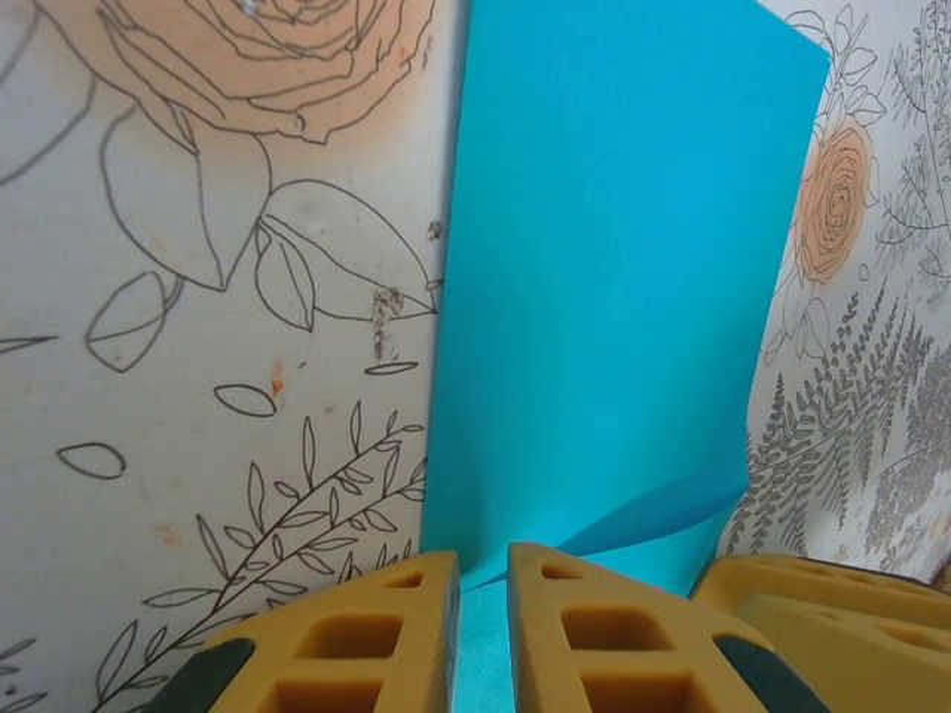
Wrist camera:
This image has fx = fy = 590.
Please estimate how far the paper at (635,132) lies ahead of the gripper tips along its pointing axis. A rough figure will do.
The paper at (635,132): 3 centimetres.

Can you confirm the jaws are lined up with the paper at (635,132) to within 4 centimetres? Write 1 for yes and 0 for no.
0

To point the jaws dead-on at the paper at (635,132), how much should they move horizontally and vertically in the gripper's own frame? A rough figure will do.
It's 2 centimetres right and 6 centimetres up in the gripper's frame.

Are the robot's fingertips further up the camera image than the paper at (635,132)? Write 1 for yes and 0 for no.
0.

